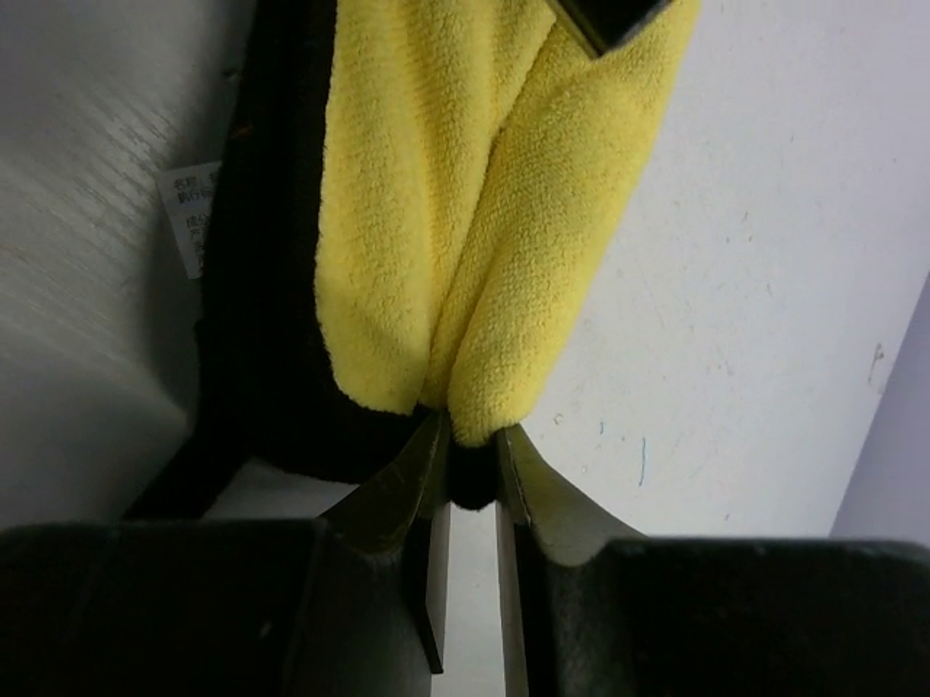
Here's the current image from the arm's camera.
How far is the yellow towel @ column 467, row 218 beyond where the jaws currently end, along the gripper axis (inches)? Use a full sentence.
The forward offset of the yellow towel @ column 467, row 218 from the gripper's fingertips along the gripper's axis is 1.2 in.
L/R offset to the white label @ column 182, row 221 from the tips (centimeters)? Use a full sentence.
Lining my fingers up with the white label @ column 182, row 221 takes a sideways move of 5.4 cm left.
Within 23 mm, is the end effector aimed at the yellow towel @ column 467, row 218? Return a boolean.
False
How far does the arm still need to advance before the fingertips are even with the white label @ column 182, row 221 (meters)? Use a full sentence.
The forward distance from the fingertips along the gripper's axis to the white label @ column 182, row 221 is 0.007 m.
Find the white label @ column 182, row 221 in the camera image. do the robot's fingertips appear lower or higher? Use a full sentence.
In the camera image, the robot's fingertips appear lower than the white label @ column 182, row 221.
